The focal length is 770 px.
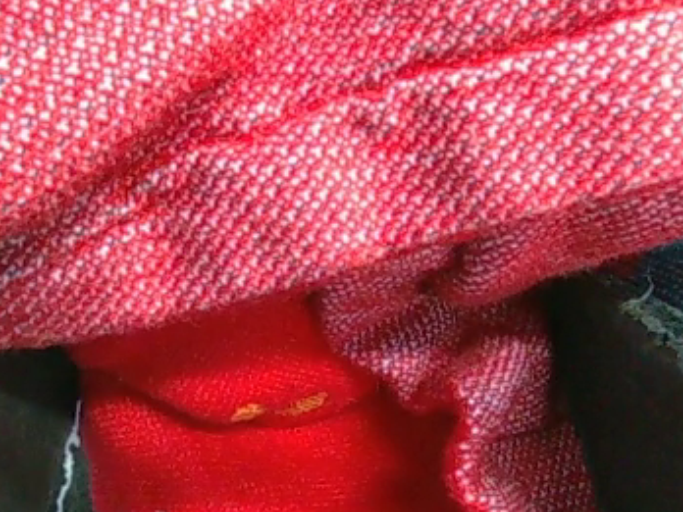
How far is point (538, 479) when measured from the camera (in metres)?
0.118

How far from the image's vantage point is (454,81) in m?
0.083

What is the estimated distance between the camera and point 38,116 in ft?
0.263

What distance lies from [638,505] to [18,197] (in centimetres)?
9.0

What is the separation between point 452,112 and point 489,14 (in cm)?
1.1

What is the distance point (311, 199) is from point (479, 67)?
2.4cm

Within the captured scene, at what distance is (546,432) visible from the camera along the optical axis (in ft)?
0.393

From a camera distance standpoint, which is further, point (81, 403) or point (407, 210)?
point (81, 403)

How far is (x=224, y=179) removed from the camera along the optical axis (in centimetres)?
8.7

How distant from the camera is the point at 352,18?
0.278 feet

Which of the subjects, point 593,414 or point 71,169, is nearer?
point 71,169

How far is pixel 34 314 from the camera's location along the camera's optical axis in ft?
0.301

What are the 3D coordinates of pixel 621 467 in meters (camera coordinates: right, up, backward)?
(0.041, -0.031, -0.115)

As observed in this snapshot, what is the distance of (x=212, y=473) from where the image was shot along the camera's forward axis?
12.4 cm

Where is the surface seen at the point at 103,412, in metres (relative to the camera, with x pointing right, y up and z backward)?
(-0.038, -0.025, -0.126)

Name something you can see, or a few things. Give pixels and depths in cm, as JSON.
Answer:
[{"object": "pillowcase", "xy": [305, 491], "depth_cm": 12.4}]
